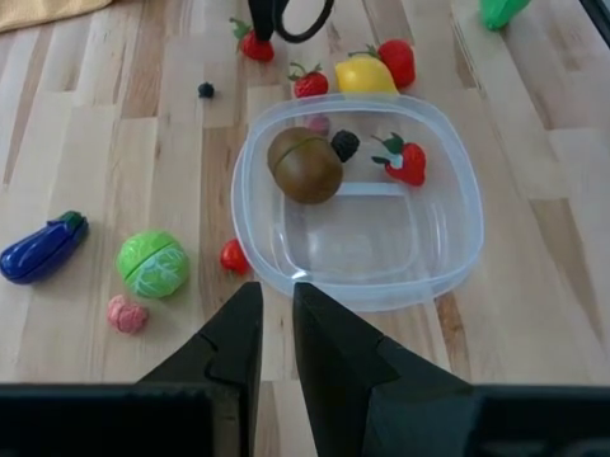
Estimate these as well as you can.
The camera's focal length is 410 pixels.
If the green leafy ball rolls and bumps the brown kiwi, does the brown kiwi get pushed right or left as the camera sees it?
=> right
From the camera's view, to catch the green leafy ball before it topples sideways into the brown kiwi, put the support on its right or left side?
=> right
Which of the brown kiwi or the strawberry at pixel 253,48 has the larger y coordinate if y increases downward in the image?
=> the brown kiwi
